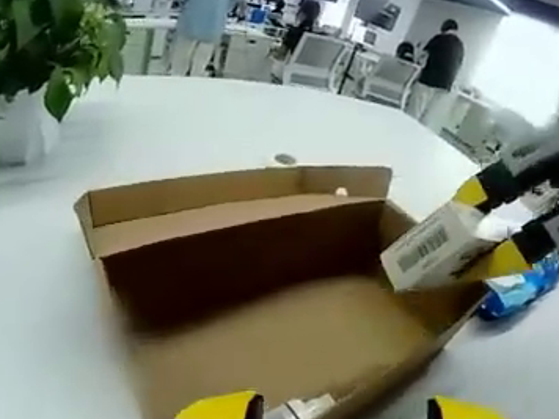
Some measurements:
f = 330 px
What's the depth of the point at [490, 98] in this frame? 387.8 centimeters or so.
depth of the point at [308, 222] It's roughly 30.2 centimeters from the lens.
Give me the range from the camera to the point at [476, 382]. 25.8 centimeters or so.
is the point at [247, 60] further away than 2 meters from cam yes
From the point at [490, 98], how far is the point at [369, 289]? Somewhere around 487.7 centimeters.
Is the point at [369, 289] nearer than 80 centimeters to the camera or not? yes
